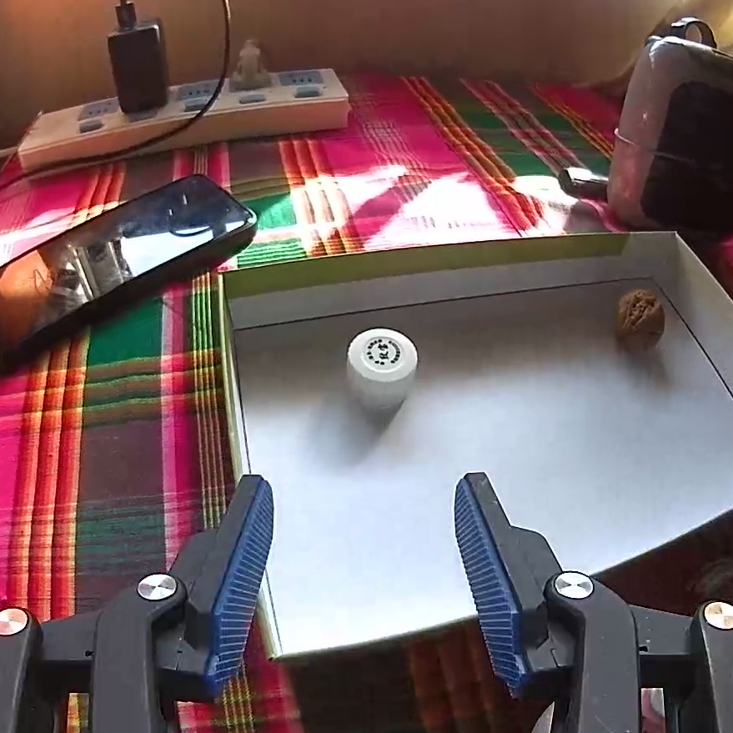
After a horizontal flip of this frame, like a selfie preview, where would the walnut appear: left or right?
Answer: left
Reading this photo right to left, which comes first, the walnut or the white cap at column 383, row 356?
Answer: the walnut
